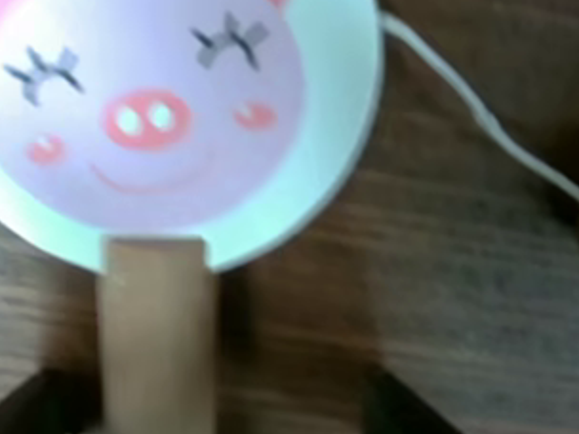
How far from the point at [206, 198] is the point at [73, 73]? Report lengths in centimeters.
2.1
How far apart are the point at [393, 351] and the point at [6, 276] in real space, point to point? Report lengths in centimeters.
5.8
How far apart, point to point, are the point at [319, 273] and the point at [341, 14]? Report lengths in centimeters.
3.8
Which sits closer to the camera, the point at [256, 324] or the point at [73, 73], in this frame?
point at [73, 73]
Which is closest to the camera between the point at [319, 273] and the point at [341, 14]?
point at [341, 14]
